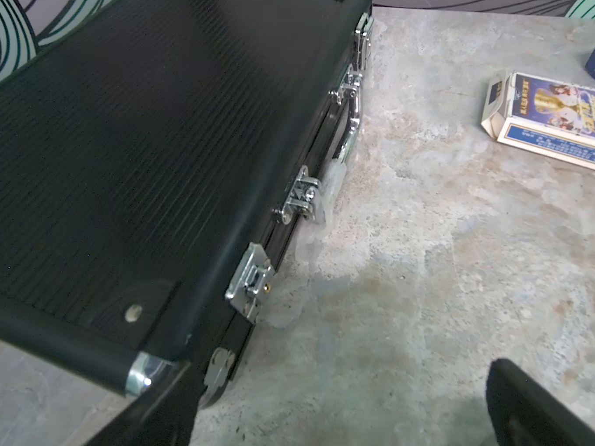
Operator: For the slowest grab of the black case at (111, 176), should the gripper parked at the left or right edge of the picture be used?
Robot: Right.
Operator: Suppose you trimmed away the right half of the picture. Would most of the colourful box at (572, 123) remain?
Robot: No.
